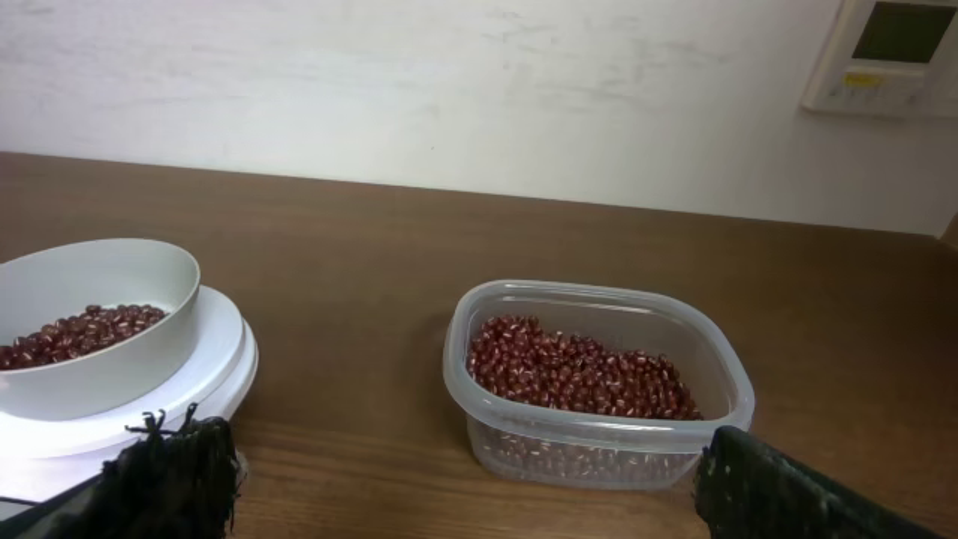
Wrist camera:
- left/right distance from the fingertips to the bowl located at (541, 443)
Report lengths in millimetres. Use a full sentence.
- To line the gripper up with the bowl located at (541, 443), it needs to move 33 millimetres to the right.
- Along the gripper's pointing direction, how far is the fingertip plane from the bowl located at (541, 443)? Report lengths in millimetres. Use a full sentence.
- To be level with the bowl located at (541, 443), the gripper must still advance 116 millimetres.
